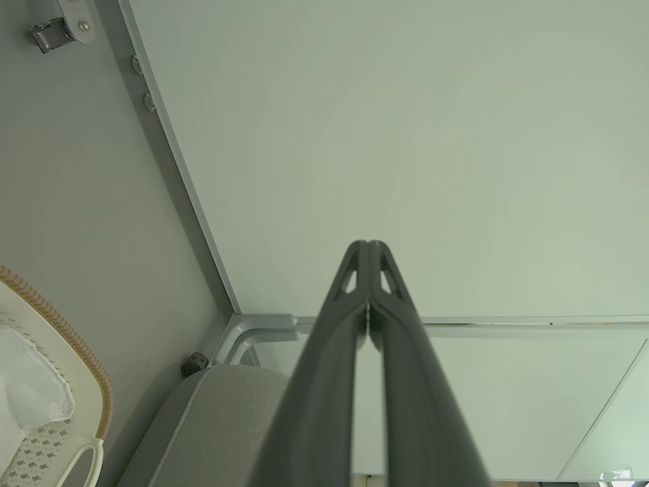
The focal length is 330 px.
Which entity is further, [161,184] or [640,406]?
[640,406]

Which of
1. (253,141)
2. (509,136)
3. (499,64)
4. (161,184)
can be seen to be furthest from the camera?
(161,184)

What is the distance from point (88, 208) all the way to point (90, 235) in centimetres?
4.6

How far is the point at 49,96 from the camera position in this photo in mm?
514

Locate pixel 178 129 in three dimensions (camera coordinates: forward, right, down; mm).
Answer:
(673, -287, -227)

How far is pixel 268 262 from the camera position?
84.4cm

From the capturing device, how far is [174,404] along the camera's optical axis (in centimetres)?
69.1

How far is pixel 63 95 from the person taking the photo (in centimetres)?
53.6

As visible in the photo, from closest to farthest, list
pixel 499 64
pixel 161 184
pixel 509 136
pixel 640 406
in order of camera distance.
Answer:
pixel 499 64 → pixel 509 136 → pixel 161 184 → pixel 640 406

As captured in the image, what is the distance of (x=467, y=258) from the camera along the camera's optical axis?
74.1 centimetres

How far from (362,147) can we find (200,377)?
1.930ft

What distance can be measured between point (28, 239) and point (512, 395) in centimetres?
123.9

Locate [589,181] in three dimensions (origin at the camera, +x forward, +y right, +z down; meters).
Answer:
(0.575, 0.510, -0.119)

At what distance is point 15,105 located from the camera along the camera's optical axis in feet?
1.540

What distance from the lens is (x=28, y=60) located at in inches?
18.89

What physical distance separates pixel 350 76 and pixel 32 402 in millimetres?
645

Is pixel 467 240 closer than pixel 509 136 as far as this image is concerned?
No

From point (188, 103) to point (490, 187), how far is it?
0.606m

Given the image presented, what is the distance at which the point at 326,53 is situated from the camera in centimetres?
54.5

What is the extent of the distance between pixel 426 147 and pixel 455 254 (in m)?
0.274

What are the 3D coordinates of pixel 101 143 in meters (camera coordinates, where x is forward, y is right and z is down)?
(0.610, -0.395, -0.179)

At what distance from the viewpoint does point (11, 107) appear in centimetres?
46.4

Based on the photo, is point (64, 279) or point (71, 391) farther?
point (64, 279)
